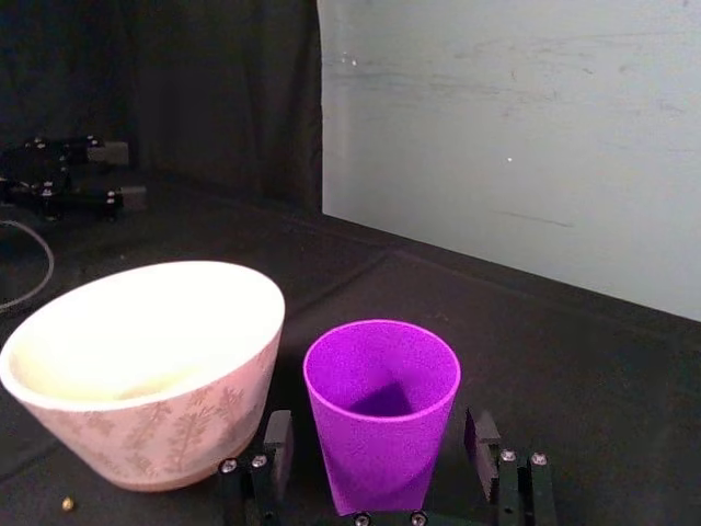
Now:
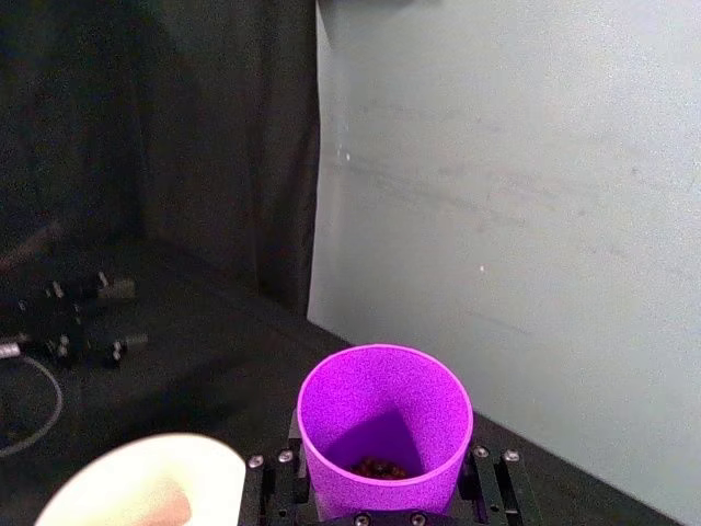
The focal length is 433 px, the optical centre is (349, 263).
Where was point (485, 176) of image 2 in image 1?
[508, 51]
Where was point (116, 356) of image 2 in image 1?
[110, 201]
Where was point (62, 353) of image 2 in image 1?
[47, 195]
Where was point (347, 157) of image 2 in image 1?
[353, 63]
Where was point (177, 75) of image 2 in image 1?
out of view
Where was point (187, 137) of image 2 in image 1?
[178, 49]
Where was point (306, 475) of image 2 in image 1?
on the gripper
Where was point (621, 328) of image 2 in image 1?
[675, 197]
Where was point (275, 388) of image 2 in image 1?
[296, 265]
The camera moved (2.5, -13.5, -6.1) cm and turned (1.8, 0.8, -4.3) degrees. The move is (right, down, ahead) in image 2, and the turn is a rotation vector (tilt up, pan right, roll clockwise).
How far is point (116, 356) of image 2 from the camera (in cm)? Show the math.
Match in image 1: (110, 201)
Lens distortion: small
Without the rotation = (110, 201) rotated by (-1.8, -0.8, 4.3) degrees = (108, 196)
Parallax in y = 196 - 356 = -160 px
Pixels from centre = 196 - 263 = -67 px
Depth = (focal length * move down - pixels from centre * move ahead) / parallax = (433 * (-13.5) - (-67) * (-6.1)) / (-160) = (-5845.5 - 408.7) / (-160) = -6254.2 / (-160) = 39.1 cm
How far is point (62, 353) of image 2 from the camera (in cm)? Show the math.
Match in image 1: (47, 195)
Lens distortion: small
Without the rotation = (47, 195) rotated by (-1.8, -0.8, 4.3) degrees = (45, 186)
Parallax in y = 186 - 353 = -167 px
Pixels from centre = 186 - 263 = -77 px
Depth = (focal length * move down - pixels from centre * move ahead) / parallax = (433 * (-13.5) - (-77) * (-6.1)) / (-167) = (-5845.5 - 469.7) / (-167) = -6315.2 / (-167) = 37.8 cm
